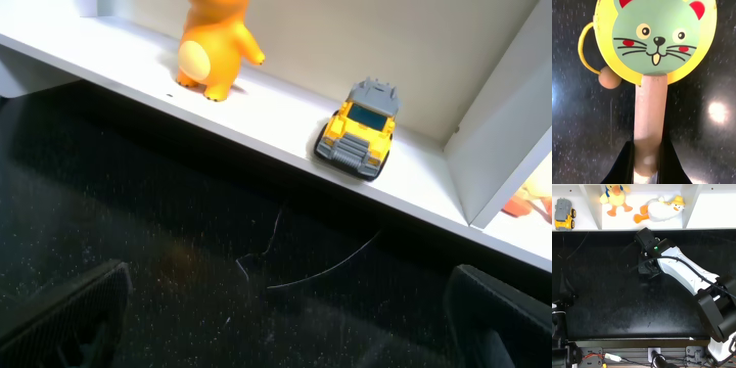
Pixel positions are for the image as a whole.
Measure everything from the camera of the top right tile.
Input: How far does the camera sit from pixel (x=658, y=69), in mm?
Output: approx. 76 millimetres
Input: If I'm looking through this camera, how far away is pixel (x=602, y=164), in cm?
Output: approx. 10.8 centimetres
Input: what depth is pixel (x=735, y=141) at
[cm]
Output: approx. 9.3 centimetres
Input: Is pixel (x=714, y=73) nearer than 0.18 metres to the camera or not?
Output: yes
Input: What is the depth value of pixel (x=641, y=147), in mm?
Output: approx. 84 millimetres
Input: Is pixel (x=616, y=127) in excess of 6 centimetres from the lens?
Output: yes
